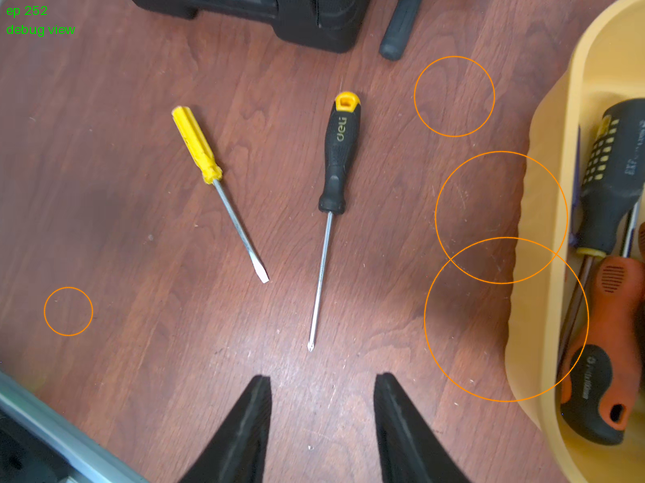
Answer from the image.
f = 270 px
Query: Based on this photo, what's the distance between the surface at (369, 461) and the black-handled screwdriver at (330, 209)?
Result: 0.173 m
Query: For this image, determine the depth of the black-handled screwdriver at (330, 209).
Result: 0.209 m
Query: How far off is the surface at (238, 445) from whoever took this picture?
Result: 0.067 m
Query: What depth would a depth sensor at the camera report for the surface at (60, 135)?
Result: 0.273 m
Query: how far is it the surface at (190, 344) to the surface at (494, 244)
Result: 0.249 m
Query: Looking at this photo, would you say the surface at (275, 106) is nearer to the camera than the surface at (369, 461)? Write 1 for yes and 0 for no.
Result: 0
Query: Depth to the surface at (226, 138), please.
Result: 0.242 m
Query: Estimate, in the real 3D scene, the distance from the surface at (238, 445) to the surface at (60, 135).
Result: 0.351 m
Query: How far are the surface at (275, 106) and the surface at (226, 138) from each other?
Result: 0.051 m
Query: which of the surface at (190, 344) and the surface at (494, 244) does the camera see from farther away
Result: the surface at (190, 344)
